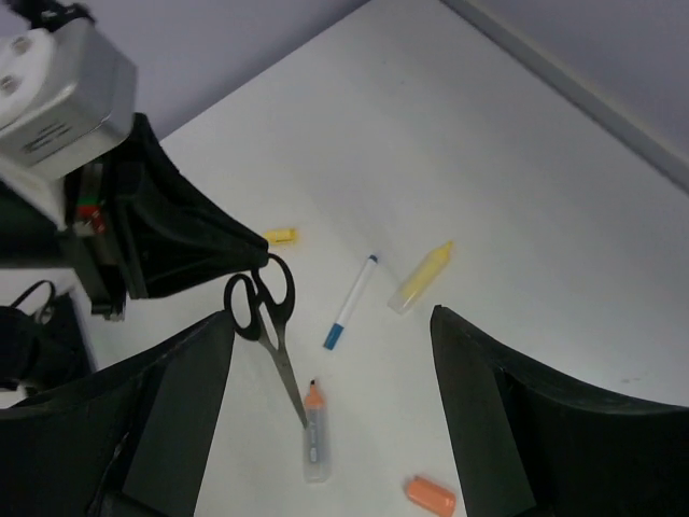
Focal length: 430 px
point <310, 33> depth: 0.699m.
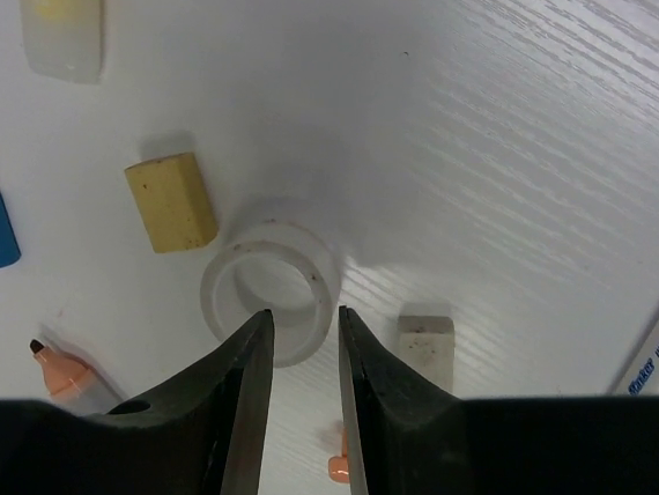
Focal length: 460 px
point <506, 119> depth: 0.138m.
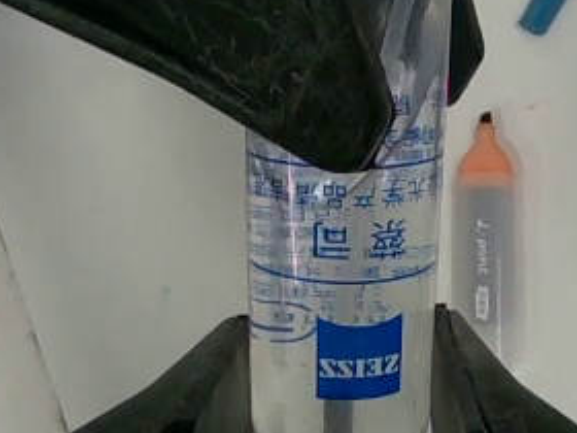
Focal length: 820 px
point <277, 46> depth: 0.109m.
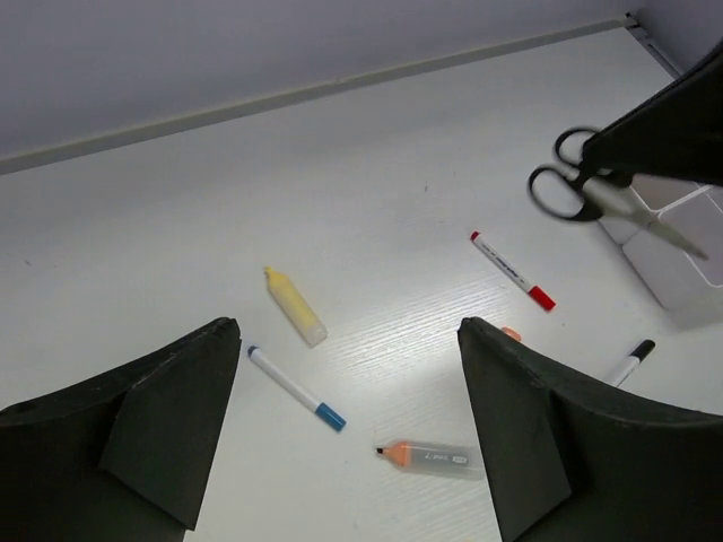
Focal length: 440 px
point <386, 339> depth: 0.463m.
